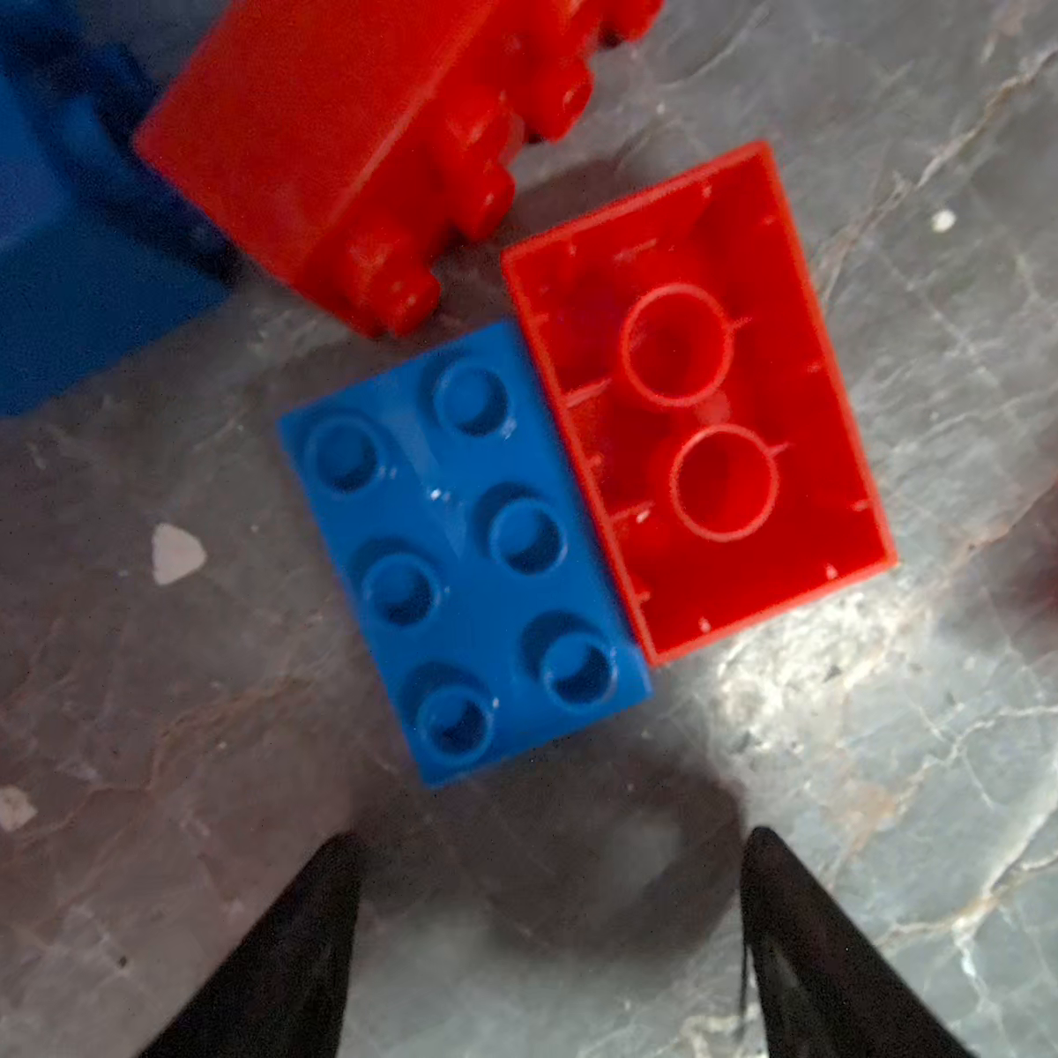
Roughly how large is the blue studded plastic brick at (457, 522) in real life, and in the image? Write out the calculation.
Actual size ≈ 4.6 cm
Endpoints: (394, 370), (548, 741)
Size in the image = sqrt((548 - 394)^2 + (741 - 370)^2) = 402 px
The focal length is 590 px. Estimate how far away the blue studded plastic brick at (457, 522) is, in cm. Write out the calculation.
Depth = focal length * actual size / size in the image = 590 * 4.6 / 402 = 6.8 cm
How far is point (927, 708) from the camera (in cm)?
9.7
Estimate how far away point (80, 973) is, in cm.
9.9
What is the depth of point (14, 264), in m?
0.060
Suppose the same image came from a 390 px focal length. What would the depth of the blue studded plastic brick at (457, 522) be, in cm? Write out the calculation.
Depth = focal length * actual size / size in the image = 390 * 4.6 / 402 = 4.5 cm
